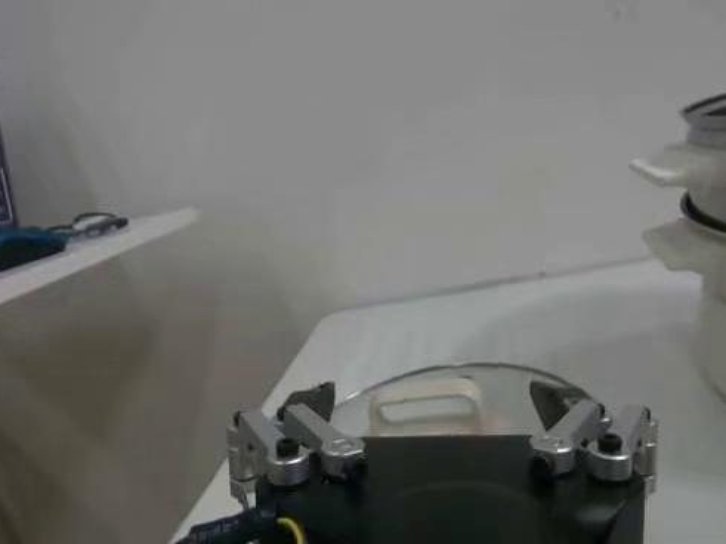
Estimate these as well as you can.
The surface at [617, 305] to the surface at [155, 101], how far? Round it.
69 cm
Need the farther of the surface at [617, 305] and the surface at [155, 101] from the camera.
the surface at [155, 101]
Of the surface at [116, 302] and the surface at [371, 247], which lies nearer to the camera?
the surface at [371, 247]
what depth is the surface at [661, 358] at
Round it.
42 cm
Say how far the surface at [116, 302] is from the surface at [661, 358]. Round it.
83 cm
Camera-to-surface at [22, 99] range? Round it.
79 cm
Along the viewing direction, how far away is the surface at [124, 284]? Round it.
86 cm
